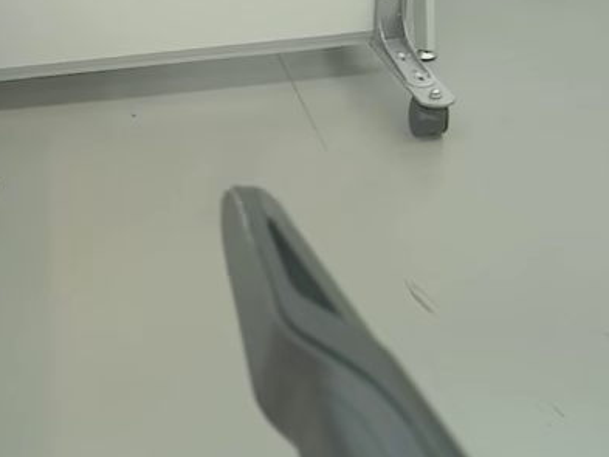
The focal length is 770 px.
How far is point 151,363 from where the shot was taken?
63.0cm

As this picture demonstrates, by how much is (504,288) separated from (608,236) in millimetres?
116

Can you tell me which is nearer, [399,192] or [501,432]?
[501,432]

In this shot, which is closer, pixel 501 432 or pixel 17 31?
pixel 501 432

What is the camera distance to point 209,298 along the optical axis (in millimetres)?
701

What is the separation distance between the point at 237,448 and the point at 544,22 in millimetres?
806

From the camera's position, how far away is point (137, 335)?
2.156ft

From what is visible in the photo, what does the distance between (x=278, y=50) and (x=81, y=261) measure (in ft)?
1.280

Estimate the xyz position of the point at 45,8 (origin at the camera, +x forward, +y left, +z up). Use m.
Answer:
(0.861, 0.300, 0.265)

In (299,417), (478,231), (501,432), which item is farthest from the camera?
(478,231)

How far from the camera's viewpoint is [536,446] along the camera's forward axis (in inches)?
23.14

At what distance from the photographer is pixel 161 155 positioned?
906 millimetres

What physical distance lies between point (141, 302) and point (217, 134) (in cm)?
31.9

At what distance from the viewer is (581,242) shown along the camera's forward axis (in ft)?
2.514

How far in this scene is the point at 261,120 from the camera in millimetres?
973

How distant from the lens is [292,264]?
9.9 cm

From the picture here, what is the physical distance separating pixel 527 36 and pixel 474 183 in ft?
1.198

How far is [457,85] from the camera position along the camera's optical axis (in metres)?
1.013

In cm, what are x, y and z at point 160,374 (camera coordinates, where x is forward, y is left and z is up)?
(62.2, 11.6, -12.0)

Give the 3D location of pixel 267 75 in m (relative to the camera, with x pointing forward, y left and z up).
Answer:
(1.081, 0.053, 0.211)

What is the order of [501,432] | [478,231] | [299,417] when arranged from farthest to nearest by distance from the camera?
[478,231], [501,432], [299,417]

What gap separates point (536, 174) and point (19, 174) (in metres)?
0.551

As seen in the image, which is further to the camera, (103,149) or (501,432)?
(103,149)
